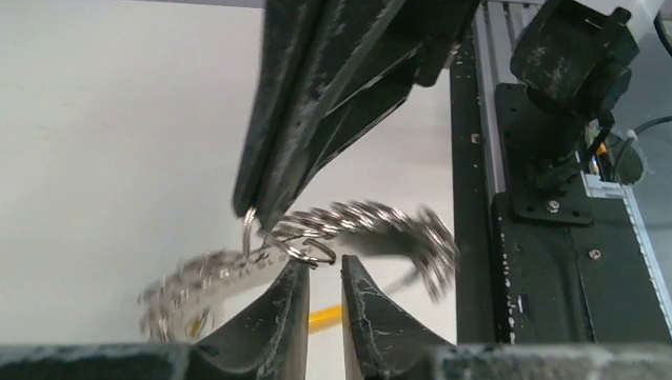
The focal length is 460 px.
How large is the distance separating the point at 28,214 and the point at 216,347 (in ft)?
1.408

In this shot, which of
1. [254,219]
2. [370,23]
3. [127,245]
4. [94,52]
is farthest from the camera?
[94,52]

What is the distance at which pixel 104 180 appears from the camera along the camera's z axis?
0.440m

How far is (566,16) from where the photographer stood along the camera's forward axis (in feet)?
1.179

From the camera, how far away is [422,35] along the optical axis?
152mm

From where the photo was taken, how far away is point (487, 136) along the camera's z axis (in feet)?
1.610

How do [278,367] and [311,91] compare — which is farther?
[311,91]

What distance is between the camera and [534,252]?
0.383m

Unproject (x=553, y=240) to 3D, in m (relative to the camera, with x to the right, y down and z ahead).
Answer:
(0.188, 0.044, 0.392)

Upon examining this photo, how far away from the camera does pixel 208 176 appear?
1.457 ft

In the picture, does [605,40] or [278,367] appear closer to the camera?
[278,367]

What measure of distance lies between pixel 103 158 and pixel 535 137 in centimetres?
42.4

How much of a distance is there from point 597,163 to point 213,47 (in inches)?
18.51

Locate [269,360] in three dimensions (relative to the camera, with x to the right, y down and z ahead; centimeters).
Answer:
(-1.0, 2.5, 6.6)

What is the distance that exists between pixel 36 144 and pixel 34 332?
224mm

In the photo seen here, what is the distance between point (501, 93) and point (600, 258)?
0.219 meters

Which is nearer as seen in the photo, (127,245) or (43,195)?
(127,245)

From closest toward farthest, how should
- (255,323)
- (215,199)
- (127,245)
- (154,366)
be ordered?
(154,366) < (255,323) < (127,245) < (215,199)

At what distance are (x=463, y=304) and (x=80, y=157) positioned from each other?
15.66 inches

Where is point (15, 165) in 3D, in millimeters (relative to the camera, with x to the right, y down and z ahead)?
(-323, -24, 452)

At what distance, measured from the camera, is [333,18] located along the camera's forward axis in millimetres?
119

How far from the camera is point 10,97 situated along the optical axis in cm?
52.6

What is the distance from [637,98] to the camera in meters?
0.529
